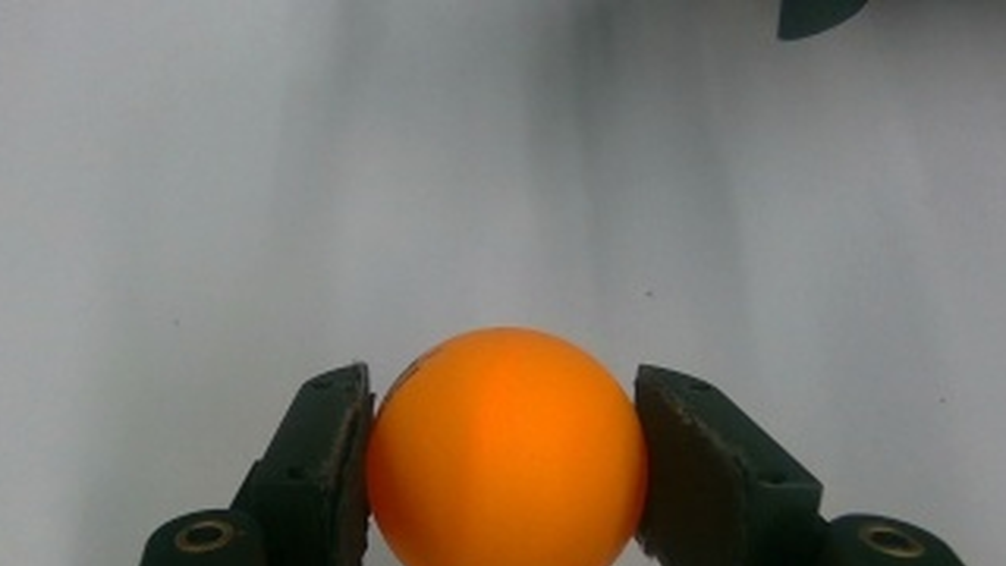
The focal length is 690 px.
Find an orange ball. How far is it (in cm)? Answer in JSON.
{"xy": [504, 457], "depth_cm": 7.3}
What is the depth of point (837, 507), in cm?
17.1
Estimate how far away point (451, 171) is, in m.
0.211
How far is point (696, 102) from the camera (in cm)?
21.1
